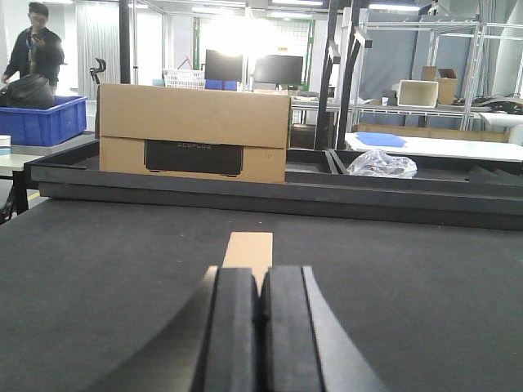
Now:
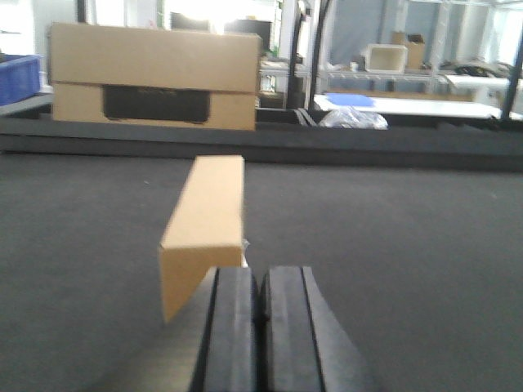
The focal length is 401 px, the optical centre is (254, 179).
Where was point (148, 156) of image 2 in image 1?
[184, 205]
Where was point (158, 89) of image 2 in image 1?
[196, 144]
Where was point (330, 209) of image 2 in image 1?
[356, 271]
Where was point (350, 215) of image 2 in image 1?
[376, 279]
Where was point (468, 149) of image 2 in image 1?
[497, 209]
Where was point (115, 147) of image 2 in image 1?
[154, 197]
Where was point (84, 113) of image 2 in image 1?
[127, 165]
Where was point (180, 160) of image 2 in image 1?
[213, 210]
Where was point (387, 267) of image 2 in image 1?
[410, 341]
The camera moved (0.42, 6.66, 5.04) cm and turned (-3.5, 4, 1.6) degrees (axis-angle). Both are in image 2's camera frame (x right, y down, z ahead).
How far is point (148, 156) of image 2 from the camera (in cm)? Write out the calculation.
Match in image 1: (184, 205)
Lens distortion: small
Corrected for the turn = (184, 205) rotated by (3.5, -4, -1.6) degrees = (155, 183)
Disparity in y = 183 - 156 = 27 px
Pixels from centre = 183 - 179 = 4 px
Depth = (focal length × move down - pixels from centre × move ahead) / disparity = (401 × 6.66 - 4 × 5.04) / 27 = (2670.66 - 20.16) / 27 = 2650.5 / 27 = 98.2 cm
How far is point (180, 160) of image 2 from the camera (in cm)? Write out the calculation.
Match in image 1: (213, 210)
Lens distortion: small
Corrected for the turn = (213, 210) rotated by (3.5, -4, -1.6) degrees = (185, 187)
Disparity in y = 187 - 160 = 27 px
Pixels from centre = 187 - 179 = 8 px
Depth = (focal length × move down - pixels from centre × move ahead) / disparity = (401 × 6.66 - 8 × 5.04) / 27 = (2670.66 - 40.32) / 27 = 2630.34 / 27 = 97.4 cm
